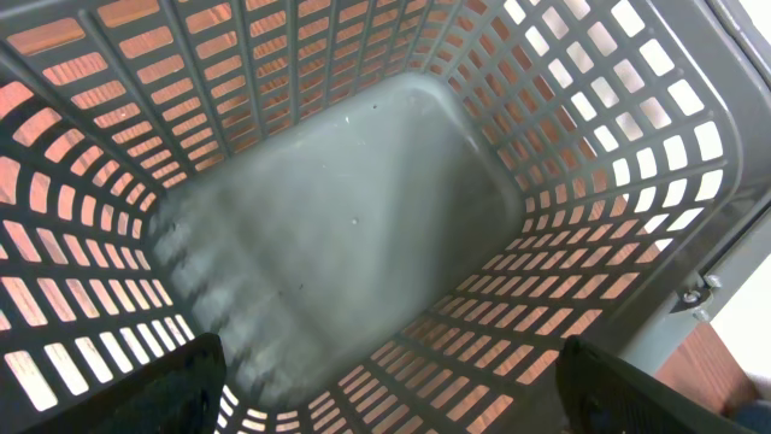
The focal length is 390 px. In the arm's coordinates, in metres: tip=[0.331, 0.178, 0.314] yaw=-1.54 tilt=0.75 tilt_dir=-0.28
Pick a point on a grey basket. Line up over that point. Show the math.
Grey basket: at (360, 206)
Going straight down, the gripper lands at: (301, 328)
Error right in the image ≈ 0.047 m
Error up in the image ≈ 0.112 m
Image right, in the arm's axes = (cos(yaw), sin(yaw)) = (cos(-1.54), sin(-1.54)) = (0.031, -1.000)
Image up, in the arm's axes = (-sin(yaw), cos(yaw)) = (1.000, 0.031)
Move = error right × image right + error up × image up = 0.047 × (0.031, -1.000) + 0.112 × (1.000, 0.031) = (0.113, -0.044) m
Target = tip + move = (0.331, 0.178) + (0.113, -0.044) = (0.444, 0.134) m
Distance to move = √(0.113² + (-0.044)²) = 0.121 m
Lined up before the move (within 0.02 m)? 0.121 ≥ 0.02, so no
